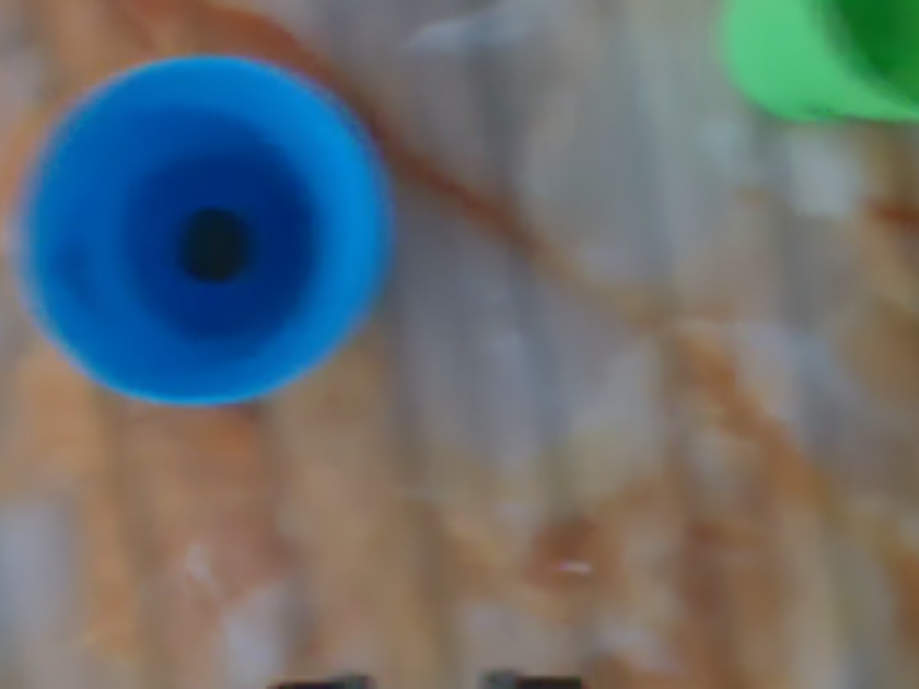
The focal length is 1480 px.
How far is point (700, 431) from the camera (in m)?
0.431
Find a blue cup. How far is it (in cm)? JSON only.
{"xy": [205, 257], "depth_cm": 41.0}
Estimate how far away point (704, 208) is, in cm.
43.0
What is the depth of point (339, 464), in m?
0.416
